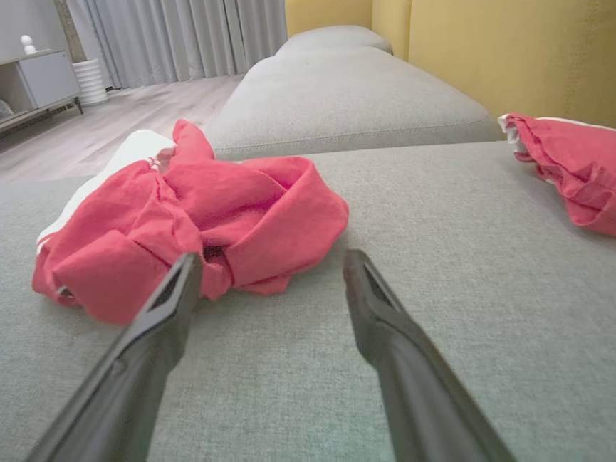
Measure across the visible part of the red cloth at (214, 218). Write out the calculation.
True size ≈ 15.1 cm
Edge pixels: (94, 317), (290, 157)
Apparent size = √((290 - 94)² + (317 - 157)²) = 253 px
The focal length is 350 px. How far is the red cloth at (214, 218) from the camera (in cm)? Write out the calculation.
Depth = focal length × true size / apparent size = 350 × 15.1 / 253 = 20.9 cm
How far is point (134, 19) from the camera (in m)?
3.488
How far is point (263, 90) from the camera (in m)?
0.838
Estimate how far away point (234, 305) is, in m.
0.214
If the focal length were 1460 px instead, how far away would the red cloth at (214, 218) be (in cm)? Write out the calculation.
Depth = focal length × true size / apparent size = 1460 × 15.1 / 253 = 87.1 cm
